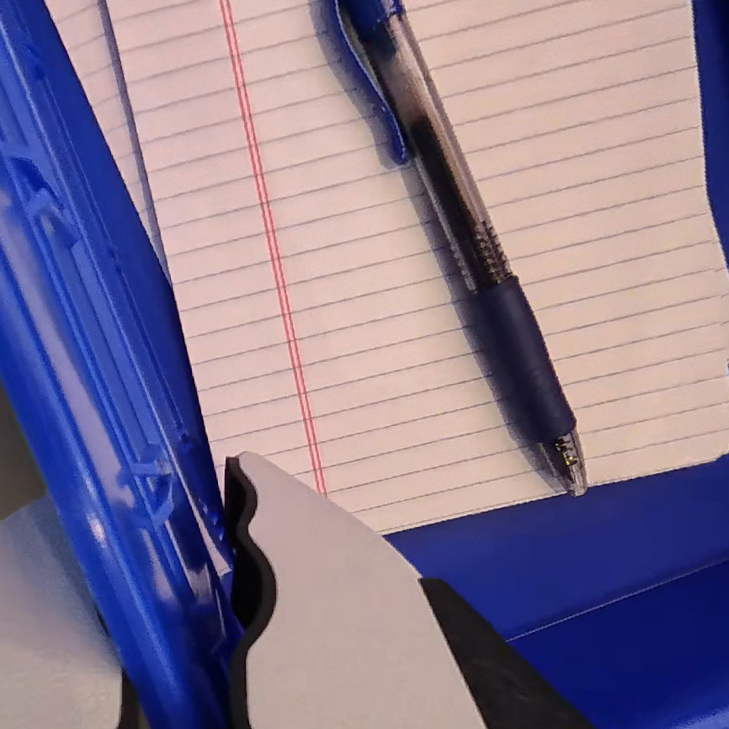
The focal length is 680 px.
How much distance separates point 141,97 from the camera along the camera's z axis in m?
0.159

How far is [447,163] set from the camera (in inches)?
6.72

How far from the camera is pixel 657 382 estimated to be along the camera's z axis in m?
0.192

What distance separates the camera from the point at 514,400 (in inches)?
7.03

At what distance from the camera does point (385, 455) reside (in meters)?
0.172

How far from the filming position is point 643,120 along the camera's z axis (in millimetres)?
191

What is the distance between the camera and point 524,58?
18.3 centimetres
